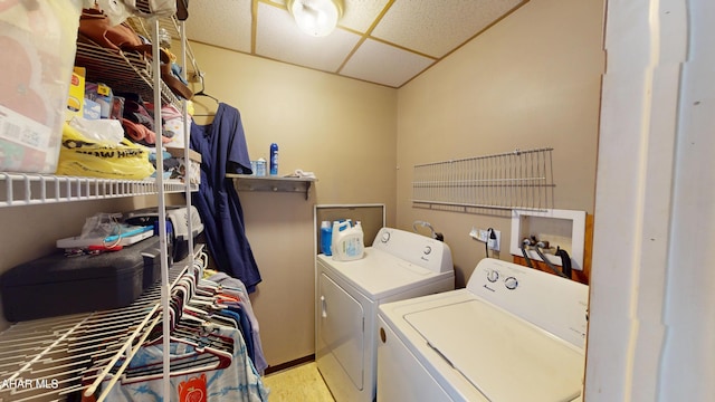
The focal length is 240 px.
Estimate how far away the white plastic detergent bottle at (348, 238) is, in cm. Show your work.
Opposite edges: (347, 219), (347, 261)
Real size ≈ 32.3 cm
Size in pixels = 261 - 219 = 42 px
Depth = focal length × real size / size in pixels = 240 × 32.3 / 42 = 184.6 cm
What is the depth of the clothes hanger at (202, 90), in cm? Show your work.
Opposite edges: (197, 71), (217, 104)
Real size ≈ 26.6 cm
Size in pixels = √((217 - 197)² + (104 - 71)²) = 39 px
Depth = focal length × real size / size in pixels = 240 × 26.6 / 39 = 163.7 cm
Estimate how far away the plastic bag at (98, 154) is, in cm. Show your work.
Opposite edges: (59, 153), (154, 170)
Real size ≈ 19.6 cm
Size in pixels = √((154 - 59)² + (170 - 153)²) = 97 px
Depth = focal length × real size / size in pixels = 240 × 19.6 / 97 = 48.5 cm
